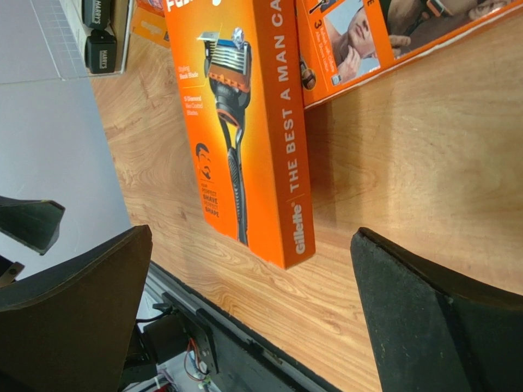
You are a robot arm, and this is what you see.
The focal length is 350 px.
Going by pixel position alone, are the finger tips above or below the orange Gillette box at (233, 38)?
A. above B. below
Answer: B
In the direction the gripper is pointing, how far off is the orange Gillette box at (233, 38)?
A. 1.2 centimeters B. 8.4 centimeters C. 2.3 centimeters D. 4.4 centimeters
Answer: B
